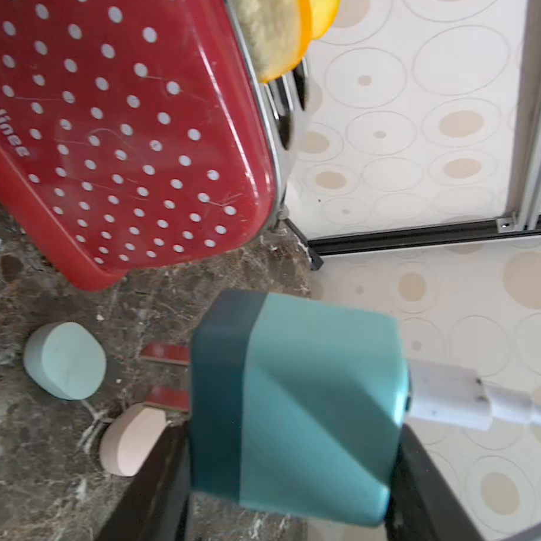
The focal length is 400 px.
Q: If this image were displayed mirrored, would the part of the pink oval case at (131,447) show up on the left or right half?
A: right
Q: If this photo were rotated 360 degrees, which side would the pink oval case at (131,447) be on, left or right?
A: left
